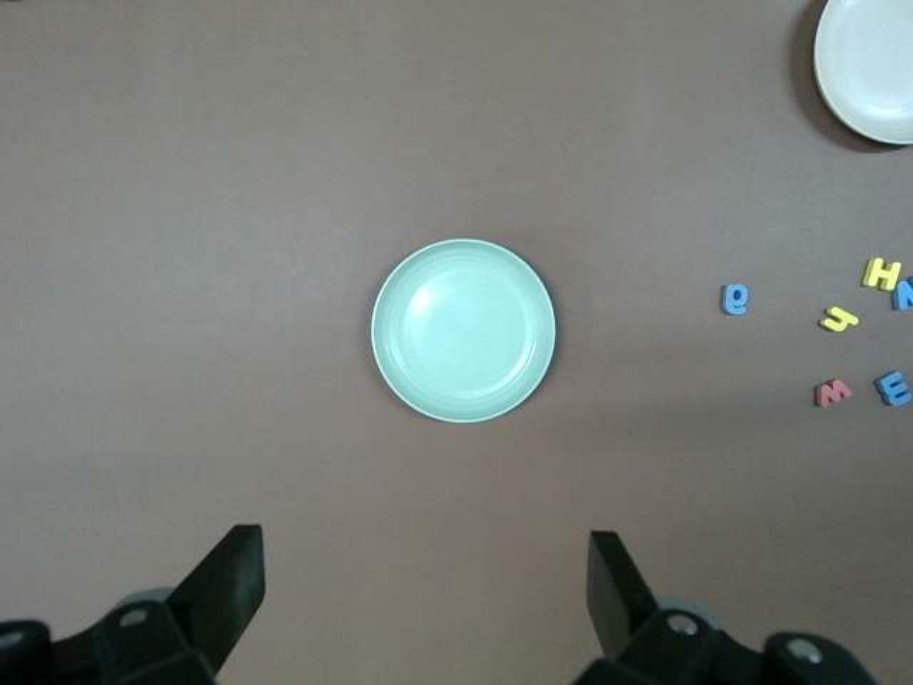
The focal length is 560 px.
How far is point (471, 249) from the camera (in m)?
0.605
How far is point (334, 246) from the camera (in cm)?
62.5
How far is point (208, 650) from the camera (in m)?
0.121
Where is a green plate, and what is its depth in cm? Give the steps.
Position in the image: (464, 331)
Endpoints: (371, 331), (555, 331)
Span in pixels = 555 − 371 = 184 px
True span ≈ 20.1 cm
Depth = focal length × true span / span in pixels = 560 × 20.1 / 184 = 61.2 cm
